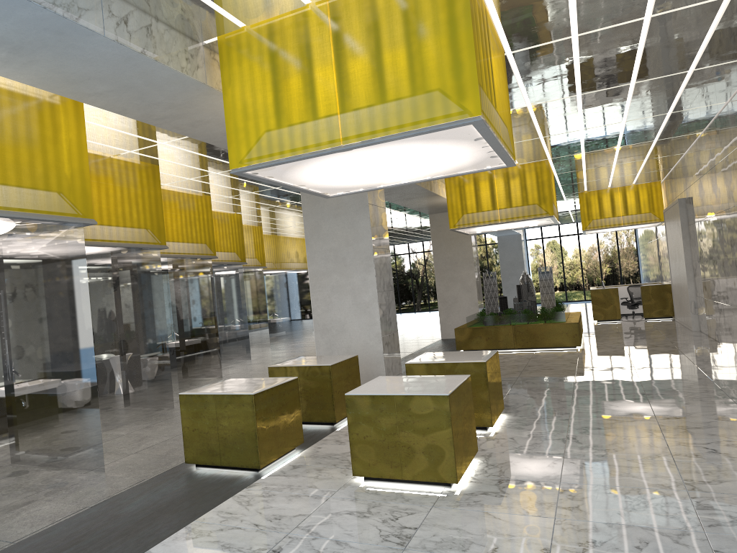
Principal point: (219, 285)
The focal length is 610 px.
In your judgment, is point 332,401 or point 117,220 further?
point 117,220

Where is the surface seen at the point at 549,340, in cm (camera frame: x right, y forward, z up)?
(1037, 1931, -171)

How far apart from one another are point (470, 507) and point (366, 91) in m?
4.77

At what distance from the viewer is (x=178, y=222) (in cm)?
1827

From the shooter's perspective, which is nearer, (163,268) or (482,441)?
(482,441)

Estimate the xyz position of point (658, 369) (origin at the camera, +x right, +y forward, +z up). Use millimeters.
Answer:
(10192, 14249, -1928)

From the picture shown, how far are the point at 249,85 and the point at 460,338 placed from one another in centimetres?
1561

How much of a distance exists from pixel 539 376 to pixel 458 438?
28.6ft

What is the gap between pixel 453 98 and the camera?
21.5ft

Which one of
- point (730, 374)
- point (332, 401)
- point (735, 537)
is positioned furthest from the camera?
point (730, 374)

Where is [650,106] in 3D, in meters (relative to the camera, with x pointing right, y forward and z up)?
(9.49, 13.50, 3.95)

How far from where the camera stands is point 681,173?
21100 millimetres

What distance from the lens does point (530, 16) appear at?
8200mm

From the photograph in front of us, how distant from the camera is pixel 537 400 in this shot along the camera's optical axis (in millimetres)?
11954

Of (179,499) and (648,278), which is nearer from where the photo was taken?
(179,499)

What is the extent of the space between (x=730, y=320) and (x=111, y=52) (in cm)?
1745

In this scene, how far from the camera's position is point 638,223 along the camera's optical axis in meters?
26.7

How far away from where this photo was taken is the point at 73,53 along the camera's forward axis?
682 centimetres

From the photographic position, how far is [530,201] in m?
19.2

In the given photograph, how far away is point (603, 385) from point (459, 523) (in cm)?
863

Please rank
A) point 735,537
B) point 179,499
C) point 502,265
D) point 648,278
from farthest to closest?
point 502,265
point 648,278
point 179,499
point 735,537

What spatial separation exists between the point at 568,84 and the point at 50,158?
372 inches

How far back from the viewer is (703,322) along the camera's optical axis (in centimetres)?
2000
